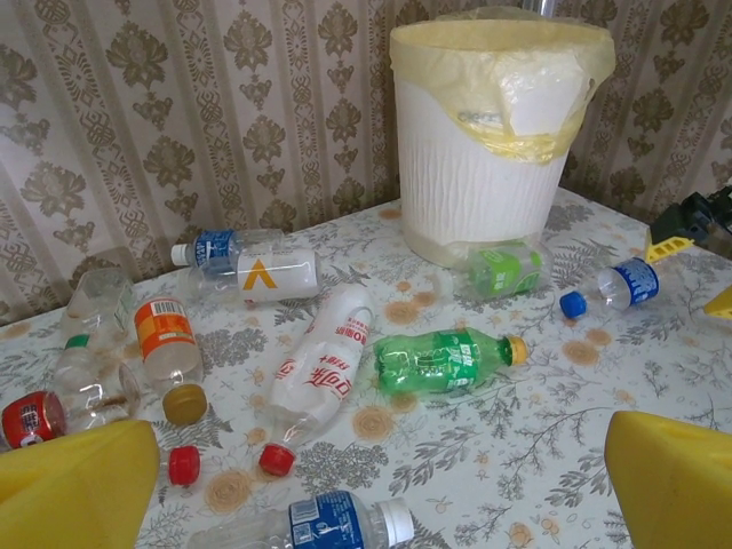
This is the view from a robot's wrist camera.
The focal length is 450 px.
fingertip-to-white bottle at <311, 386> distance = 37 cm.
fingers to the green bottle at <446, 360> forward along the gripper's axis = 29 cm.
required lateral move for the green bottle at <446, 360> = Right.
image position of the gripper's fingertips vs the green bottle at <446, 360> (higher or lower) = Lower.
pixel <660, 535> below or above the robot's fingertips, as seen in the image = Below.
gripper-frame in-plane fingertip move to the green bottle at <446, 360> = 7 cm to the right, 20 cm down.
